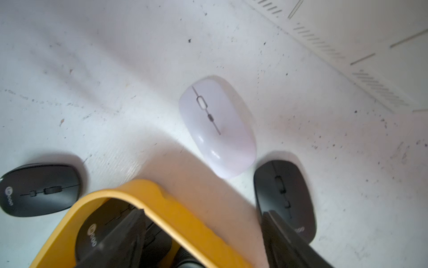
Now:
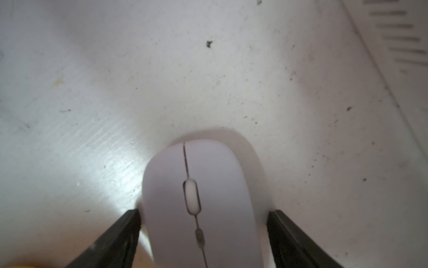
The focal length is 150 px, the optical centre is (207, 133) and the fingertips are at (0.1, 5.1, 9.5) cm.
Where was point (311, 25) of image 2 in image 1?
[232, 14]
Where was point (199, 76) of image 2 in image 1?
[189, 56]
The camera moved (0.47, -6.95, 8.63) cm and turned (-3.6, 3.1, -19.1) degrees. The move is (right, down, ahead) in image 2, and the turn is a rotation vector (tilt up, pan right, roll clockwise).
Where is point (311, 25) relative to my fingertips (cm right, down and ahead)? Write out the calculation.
Match in image 1: (232, 14)
Lens distortion: small, but non-square pixels can throw off triangulation
Estimated depth ≈ 8.4 cm
Right of the camera ≈ 5.8 cm
Down from the camera ≈ -5.6 cm
From the fingertips = (right, down, depth) − fingertips = (5.8, -5.6, 8.4) − (0.1, 5.1, 9.5) = (5.7, -10.7, -1.1) cm
Between the fingers? no
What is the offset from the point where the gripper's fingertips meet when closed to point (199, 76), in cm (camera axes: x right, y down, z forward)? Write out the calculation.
Match in image 1: (189, 56)
Lens distortion: small, but non-square pixels can throw off triangulation
Estimated depth ≈ 8.7 cm
Right of the camera ≈ -0.5 cm
Down from the camera ≈ -3.1 cm
From the fingertips = (right, down, depth) − fingertips = (-0.5, -3.1, 8.7) − (0.1, 5.1, 9.5) = (-0.6, -8.2, -0.8) cm
Between the fingers? no
